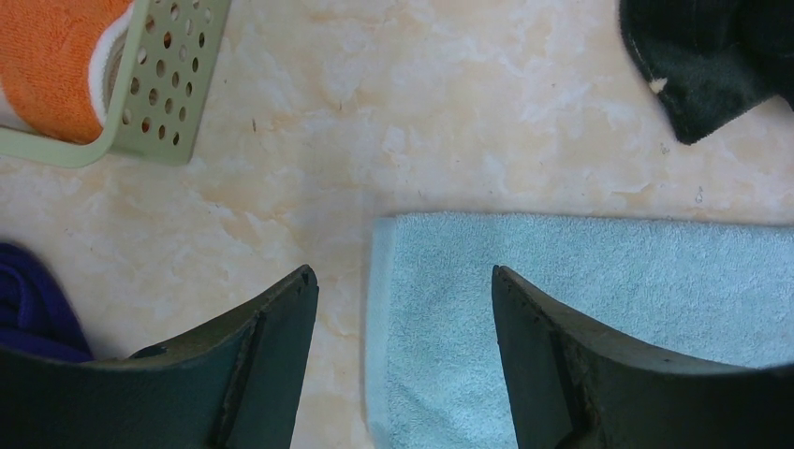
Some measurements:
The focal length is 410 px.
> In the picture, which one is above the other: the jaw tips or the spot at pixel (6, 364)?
the jaw tips
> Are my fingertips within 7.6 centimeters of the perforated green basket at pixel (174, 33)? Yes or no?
no
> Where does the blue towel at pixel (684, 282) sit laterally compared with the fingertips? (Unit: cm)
right 17.9
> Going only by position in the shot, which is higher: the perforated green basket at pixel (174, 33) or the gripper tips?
the perforated green basket at pixel (174, 33)
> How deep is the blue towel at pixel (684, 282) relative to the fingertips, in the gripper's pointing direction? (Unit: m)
0.055
